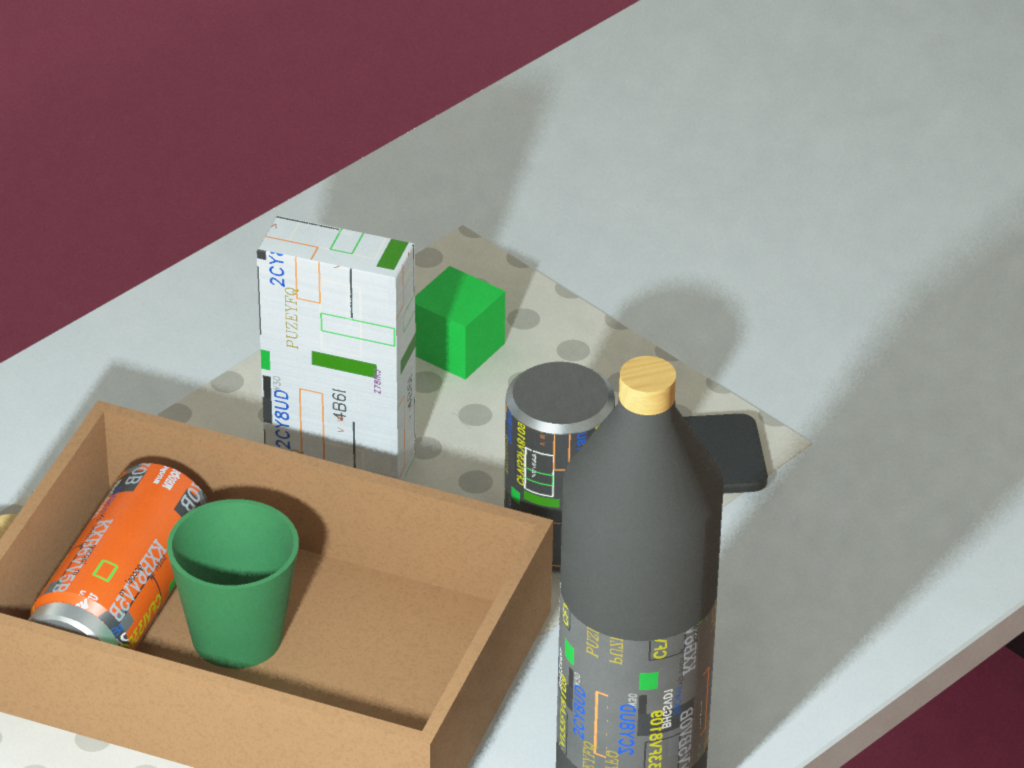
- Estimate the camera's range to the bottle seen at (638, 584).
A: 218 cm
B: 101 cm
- A
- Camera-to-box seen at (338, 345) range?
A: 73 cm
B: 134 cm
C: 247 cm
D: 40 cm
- C
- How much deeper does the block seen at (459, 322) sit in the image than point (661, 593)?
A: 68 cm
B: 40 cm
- B
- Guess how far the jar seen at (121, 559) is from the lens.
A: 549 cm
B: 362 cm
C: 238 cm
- C
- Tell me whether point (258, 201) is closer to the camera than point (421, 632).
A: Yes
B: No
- B
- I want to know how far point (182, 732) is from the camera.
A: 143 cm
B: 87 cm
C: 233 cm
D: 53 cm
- C
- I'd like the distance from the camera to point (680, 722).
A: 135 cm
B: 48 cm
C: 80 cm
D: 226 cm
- D
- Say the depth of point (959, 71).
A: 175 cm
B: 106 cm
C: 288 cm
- C
